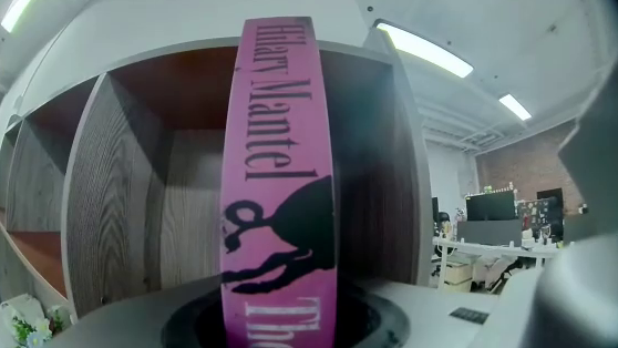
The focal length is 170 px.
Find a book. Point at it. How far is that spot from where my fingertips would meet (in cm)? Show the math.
Where the fingertips would meet: pixel (300, 256), depth ≈ 11.0 cm
Book: pixel (277, 152), depth ≈ 7.1 cm
Ahead = object depth − fingertip depth = 7.1 − 11.0 = -3.9 cm
Right of the fingertips ≈ -1.3 cm
Down from the fingertips ≈ -6.5 cm
Distance = √(ahead² + right² + down²) = √((-3.9)² + (-1.3)² + (-6.5)²) = 7.7 cm
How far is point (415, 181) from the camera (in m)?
0.087
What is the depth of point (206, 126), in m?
0.209
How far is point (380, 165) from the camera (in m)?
0.121
